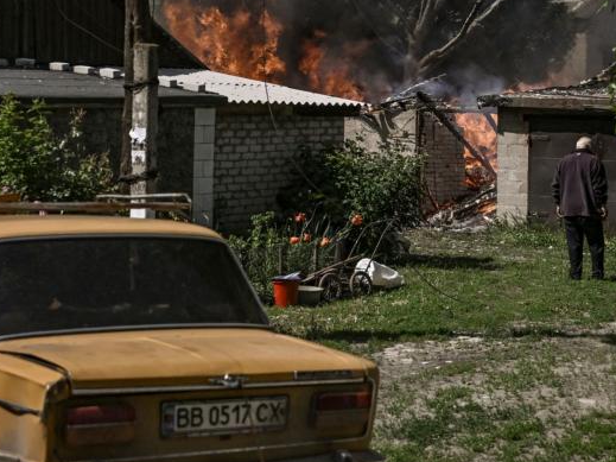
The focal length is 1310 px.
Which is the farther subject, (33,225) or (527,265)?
(527,265)

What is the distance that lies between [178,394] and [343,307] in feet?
31.1

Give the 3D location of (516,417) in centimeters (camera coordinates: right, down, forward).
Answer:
(148, 132, 931)

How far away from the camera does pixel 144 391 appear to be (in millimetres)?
5231

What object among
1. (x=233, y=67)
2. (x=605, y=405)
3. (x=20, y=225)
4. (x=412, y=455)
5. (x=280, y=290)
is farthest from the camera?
(x=233, y=67)

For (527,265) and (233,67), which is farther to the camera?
(233,67)

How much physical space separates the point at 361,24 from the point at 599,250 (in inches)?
1073

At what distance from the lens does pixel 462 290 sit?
1598cm

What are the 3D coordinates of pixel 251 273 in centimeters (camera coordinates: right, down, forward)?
(-68, 51, 1558)

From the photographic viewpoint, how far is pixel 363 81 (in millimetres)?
43388

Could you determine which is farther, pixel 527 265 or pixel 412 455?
pixel 527 265

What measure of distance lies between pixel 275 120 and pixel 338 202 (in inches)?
75.8

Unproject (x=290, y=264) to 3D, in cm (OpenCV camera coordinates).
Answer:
(-22, 40, 1593)

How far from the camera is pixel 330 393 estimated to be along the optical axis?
581 cm

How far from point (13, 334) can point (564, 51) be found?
135 ft

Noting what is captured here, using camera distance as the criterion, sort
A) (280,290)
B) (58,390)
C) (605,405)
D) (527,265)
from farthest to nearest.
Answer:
1. (527,265)
2. (280,290)
3. (605,405)
4. (58,390)

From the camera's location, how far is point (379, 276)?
16.1 metres

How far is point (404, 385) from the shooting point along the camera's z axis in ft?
34.1

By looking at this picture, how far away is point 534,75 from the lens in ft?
149

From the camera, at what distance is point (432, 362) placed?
1146 centimetres

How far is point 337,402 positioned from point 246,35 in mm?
35010

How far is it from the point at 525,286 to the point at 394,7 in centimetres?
2646

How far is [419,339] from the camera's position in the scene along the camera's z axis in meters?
12.6
